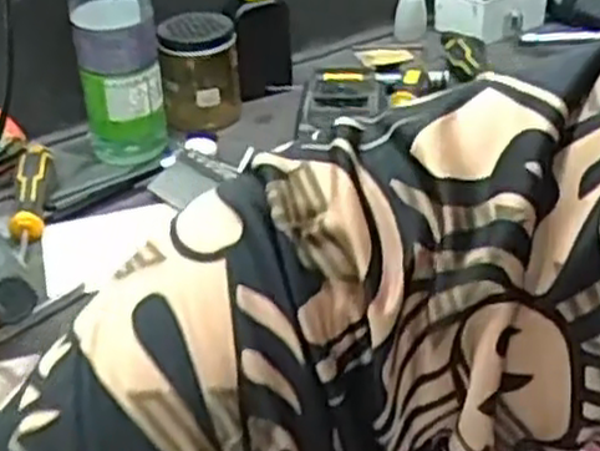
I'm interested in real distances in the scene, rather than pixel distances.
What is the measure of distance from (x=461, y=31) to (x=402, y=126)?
0.666m

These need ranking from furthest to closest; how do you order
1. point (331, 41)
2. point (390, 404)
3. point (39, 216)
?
point (331, 41)
point (39, 216)
point (390, 404)

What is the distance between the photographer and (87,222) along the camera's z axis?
677mm

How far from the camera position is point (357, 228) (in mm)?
245

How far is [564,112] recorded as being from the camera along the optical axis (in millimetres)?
235

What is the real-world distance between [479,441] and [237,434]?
0.067 metres

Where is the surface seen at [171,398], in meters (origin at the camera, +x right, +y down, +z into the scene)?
(-0.035, 0.046, 0.238)

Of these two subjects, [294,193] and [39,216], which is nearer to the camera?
[294,193]

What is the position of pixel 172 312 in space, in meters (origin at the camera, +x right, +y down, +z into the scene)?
(-0.036, 0.025, 0.251)

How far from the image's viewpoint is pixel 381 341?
245 millimetres

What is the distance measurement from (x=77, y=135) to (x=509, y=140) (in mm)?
598

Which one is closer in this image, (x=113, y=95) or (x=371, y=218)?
(x=371, y=218)

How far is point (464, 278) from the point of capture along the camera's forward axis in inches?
9.19

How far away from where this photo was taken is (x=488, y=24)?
2.938 feet

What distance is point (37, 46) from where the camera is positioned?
0.717 m

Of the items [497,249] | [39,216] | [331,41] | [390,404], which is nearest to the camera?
[497,249]

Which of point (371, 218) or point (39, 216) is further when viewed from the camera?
point (39, 216)

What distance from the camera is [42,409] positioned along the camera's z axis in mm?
243

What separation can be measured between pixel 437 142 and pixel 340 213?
0.034 metres

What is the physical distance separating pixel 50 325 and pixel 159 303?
0.352m

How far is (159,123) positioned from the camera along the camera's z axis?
2.547 feet

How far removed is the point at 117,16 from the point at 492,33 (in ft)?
1.321

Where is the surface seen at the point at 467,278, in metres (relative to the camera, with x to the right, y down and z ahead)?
(0.044, 0.014, 0.233)
